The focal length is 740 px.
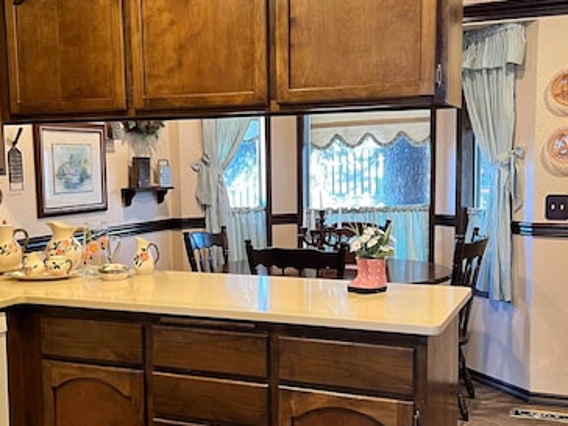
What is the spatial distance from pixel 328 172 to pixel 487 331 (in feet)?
5.52

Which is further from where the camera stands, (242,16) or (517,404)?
(517,404)

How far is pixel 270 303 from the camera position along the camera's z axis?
251 cm

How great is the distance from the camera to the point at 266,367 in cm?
240

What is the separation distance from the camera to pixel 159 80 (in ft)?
9.53

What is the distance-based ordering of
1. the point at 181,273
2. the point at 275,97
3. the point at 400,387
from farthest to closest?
1. the point at 181,273
2. the point at 275,97
3. the point at 400,387

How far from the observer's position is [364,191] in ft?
17.9

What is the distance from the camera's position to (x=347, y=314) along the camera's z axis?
231 centimetres

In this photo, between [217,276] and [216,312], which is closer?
[216,312]

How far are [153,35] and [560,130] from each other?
2.44m

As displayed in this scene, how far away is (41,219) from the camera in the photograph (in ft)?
12.6

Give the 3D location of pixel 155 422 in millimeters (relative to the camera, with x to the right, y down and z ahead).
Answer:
(-458, 744, 2575)

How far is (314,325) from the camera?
2309 millimetres

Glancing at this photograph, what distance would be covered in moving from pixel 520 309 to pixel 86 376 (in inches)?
108

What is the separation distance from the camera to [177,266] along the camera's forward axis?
209 inches

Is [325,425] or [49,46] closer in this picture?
[325,425]

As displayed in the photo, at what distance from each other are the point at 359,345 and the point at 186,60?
51.4 inches

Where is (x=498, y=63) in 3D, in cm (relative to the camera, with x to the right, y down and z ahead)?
(124, -87, 437)

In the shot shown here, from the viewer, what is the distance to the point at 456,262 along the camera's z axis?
393 cm

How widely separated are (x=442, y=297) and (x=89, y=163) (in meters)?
2.45

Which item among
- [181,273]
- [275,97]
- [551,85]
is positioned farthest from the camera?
[551,85]

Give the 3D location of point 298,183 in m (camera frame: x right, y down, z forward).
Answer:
(0.11, -0.22, 5.58)

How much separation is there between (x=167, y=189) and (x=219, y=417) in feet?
9.09
